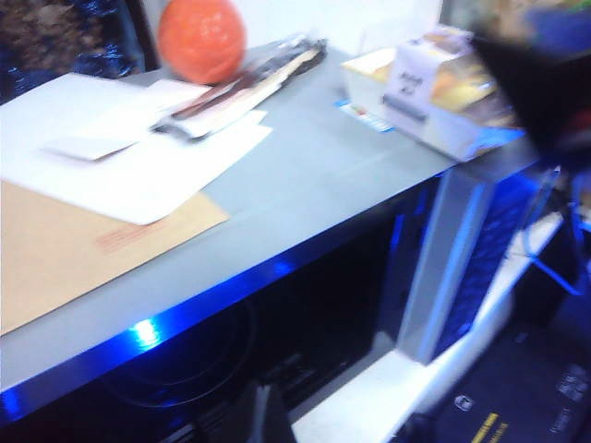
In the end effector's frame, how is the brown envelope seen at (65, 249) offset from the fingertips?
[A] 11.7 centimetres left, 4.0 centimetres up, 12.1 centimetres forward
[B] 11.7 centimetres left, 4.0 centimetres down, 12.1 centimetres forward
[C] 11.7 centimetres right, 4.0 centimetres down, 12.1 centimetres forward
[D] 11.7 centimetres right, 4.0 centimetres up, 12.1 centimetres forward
[B]

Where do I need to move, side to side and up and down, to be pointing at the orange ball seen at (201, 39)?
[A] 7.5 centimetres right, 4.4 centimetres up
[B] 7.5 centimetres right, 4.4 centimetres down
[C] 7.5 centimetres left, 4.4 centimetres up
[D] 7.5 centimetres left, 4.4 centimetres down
[C]

